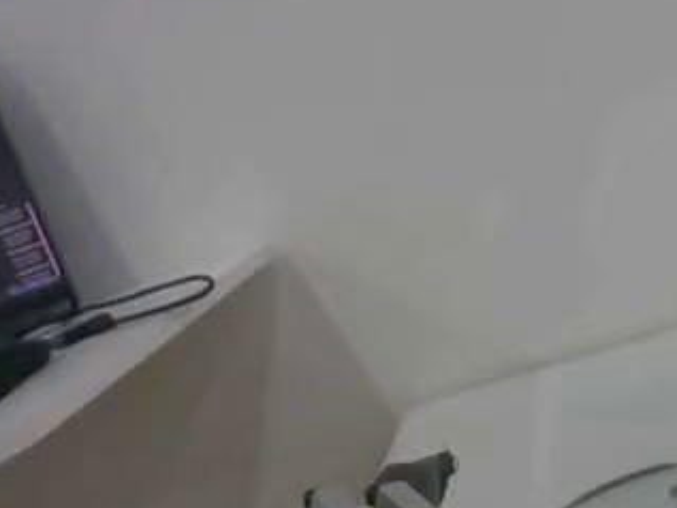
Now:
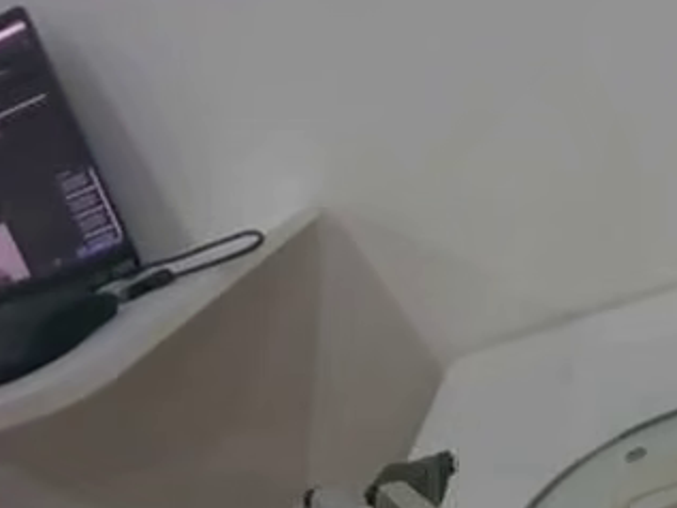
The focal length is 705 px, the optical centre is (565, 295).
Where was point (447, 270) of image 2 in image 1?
[405, 317]
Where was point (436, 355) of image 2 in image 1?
[391, 402]
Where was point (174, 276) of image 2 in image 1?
[115, 322]
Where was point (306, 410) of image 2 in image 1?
[251, 460]
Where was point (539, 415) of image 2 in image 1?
[498, 472]
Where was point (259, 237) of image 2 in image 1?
[209, 283]
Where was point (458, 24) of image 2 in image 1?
[425, 72]
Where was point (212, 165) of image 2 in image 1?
[161, 203]
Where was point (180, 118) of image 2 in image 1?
[129, 154]
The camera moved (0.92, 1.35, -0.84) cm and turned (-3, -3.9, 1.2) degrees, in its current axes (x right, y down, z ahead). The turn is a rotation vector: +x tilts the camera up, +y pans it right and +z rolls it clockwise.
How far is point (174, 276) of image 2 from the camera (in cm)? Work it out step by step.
In image 1: (115, 322)
Lens distortion: small
Without the rotation = (115, 322) rotated by (3, 3.9, -1.2) degrees = (180, 293)
Parallax in y = 293 - 276 = 17 px
Pixels from centre = 293 - 295 = -2 px
Depth = (focal length * move down - pixels from centre * move ahead) / parallax = (705 * 1.35 - (-2) * (-0.84)) / 17 = (951.75 - 1.68) / 17 = 950.07 / 17 = 55.9 cm
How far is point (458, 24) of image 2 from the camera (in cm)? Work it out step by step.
In image 1: (425, 72)
Lens distortion: small
Without the rotation = (425, 72) rotated by (3, 3.9, -1.2) degrees = (467, 36)
Parallax in y = 36 - 24 = 12 px
Pixels from centre = 36 - 295 = -259 px
Depth = (focal length * move down - pixels from centre * move ahead) / parallax = (705 * 1.35 - (-259) * (-0.84)) / 12 = (951.75 - 217.56) / 12 = 734.19 / 12 = 61.2 cm
